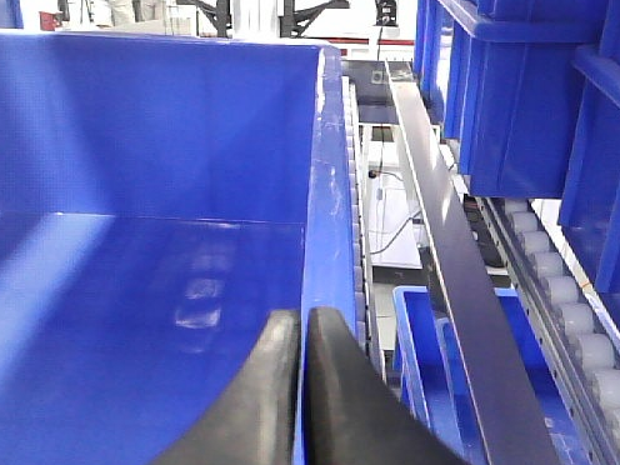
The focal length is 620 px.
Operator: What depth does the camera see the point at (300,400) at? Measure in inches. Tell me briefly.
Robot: 3.8 inches from the camera.
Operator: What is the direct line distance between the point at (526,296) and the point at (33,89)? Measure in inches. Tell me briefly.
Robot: 18.2 inches
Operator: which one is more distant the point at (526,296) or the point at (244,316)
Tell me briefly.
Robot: The point at (526,296).
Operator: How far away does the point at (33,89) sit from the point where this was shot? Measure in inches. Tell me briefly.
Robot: That's 20.6 inches.
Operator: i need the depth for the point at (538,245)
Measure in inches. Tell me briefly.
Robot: It's 23.0 inches away.
